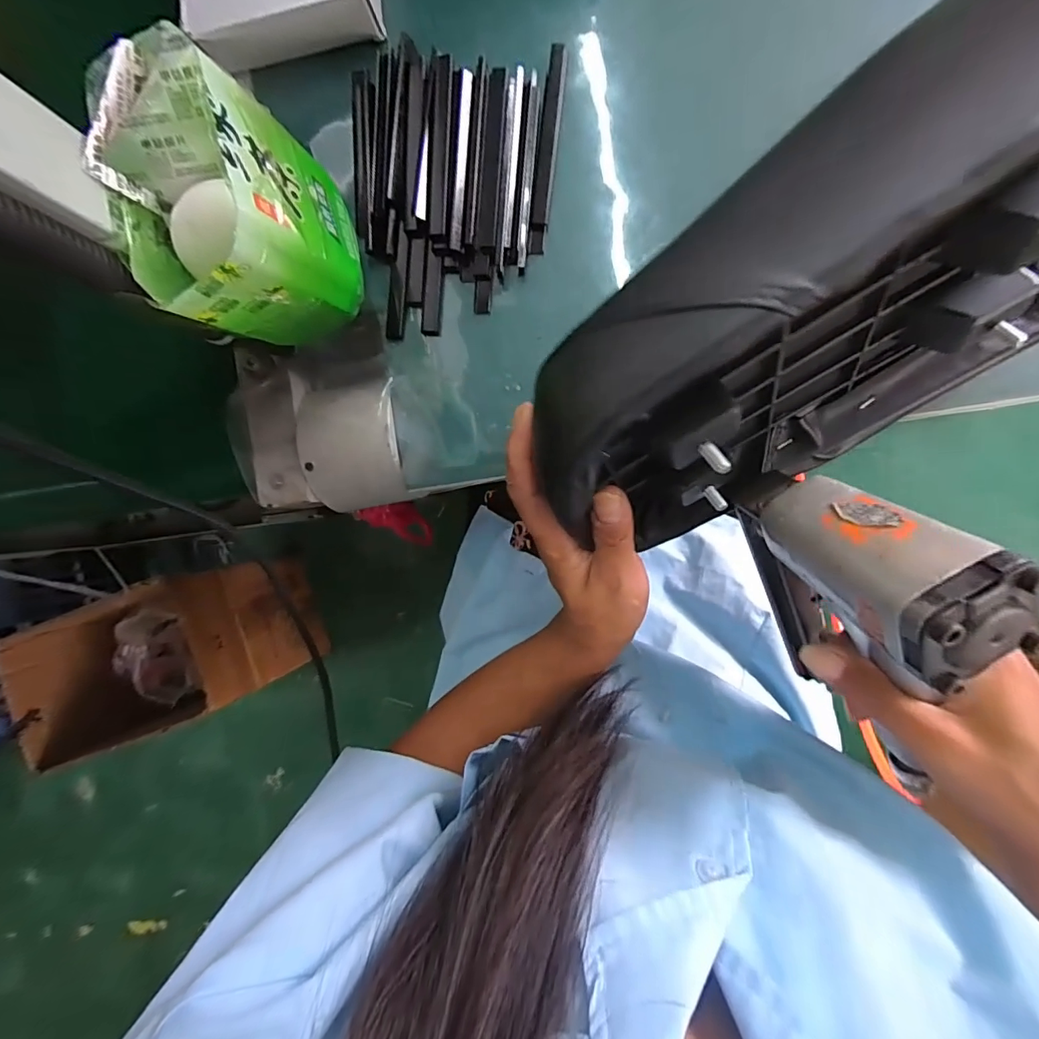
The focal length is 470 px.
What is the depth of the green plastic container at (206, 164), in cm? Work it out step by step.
Opposite edges: (91, 63), (340, 328)
Physical size ≈ 19.1 cm
Apparent size = √((340 − 91)² + (328 − 63)²) = 364 px
Distance = focal length × physical size ÷ apparent size = 470 × 19.1 ÷ 364 = 24.7 cm
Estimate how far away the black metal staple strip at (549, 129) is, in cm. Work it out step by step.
Opposite edges: (560, 43), (535, 234)
Physical size ≈ 12.4 cm
Apparent size = √((560 − 535)² + (234 − 43)²) = 193 px
Distance = focal length × physical size ÷ apparent size = 470 × 12.4 ÷ 193 = 30.2 cm
